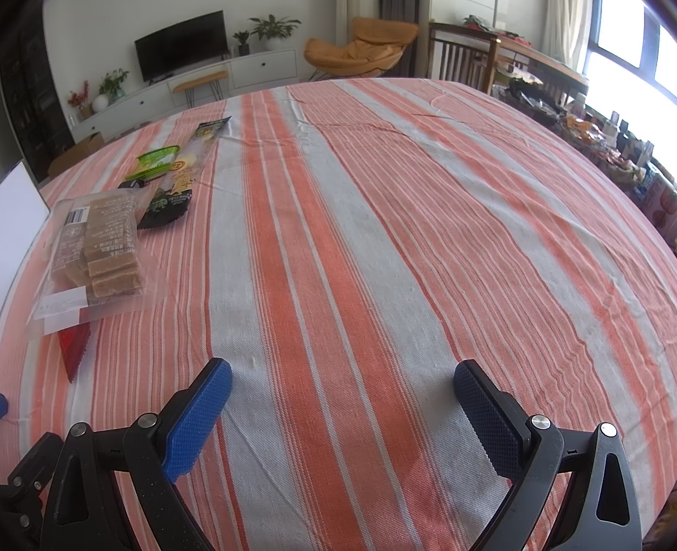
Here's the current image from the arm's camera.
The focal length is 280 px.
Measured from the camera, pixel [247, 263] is 15.7 centimetres away.
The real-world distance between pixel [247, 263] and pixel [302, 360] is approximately 6.9 centimetres.
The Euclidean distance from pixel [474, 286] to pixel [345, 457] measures 11.0 centimetres.
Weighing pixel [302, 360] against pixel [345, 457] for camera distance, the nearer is pixel [345, 457].
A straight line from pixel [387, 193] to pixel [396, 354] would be 12.1 centimetres long.
